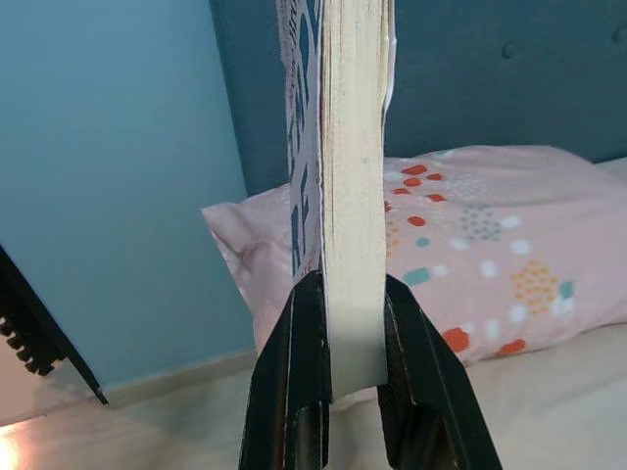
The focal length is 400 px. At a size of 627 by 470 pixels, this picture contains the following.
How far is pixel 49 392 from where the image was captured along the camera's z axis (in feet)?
3.226

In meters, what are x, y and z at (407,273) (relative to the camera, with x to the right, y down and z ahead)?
(0.097, 0.046, 0.423)

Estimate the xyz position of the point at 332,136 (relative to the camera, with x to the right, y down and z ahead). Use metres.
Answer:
(0.004, -0.019, 0.082)

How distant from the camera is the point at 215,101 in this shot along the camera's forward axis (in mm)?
625

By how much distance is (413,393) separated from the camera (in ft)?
0.223

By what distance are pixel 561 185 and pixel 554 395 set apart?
0.884 feet

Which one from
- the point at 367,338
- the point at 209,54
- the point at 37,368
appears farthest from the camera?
the point at 37,368

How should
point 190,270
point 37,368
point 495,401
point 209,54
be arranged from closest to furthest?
point 495,401, point 209,54, point 190,270, point 37,368

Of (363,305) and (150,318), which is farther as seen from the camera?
(150,318)

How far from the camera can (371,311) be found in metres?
0.080

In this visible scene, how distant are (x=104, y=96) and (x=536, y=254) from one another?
612 millimetres

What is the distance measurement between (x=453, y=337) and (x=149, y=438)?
0.772 m

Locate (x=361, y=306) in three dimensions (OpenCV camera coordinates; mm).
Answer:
(9, 15, 80)

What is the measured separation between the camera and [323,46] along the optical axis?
82 mm

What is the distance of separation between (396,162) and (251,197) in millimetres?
229

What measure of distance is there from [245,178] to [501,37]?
460mm

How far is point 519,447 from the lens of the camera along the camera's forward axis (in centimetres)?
38.8

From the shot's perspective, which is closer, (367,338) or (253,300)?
(367,338)

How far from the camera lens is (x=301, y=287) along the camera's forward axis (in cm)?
8.9

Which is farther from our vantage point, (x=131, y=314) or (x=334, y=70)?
(x=131, y=314)

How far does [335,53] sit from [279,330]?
0.057 meters

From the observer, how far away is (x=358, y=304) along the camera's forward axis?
0.262 ft

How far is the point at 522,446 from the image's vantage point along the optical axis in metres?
0.389
